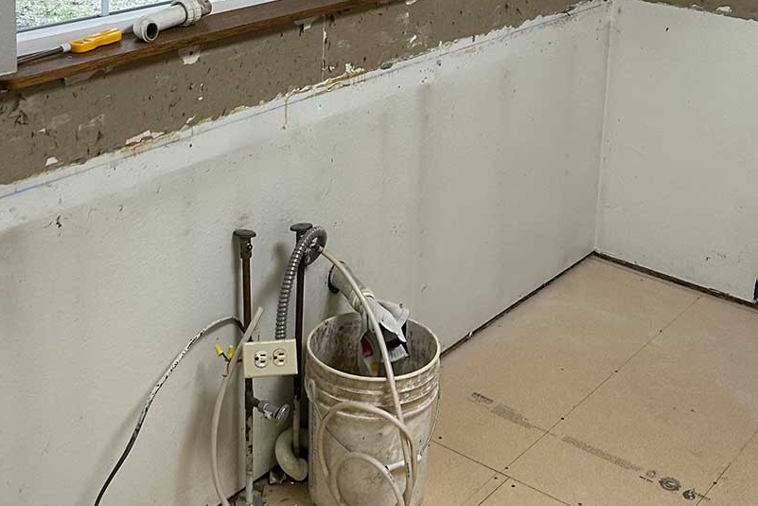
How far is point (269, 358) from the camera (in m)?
2.543
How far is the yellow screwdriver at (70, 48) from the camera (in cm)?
216.4
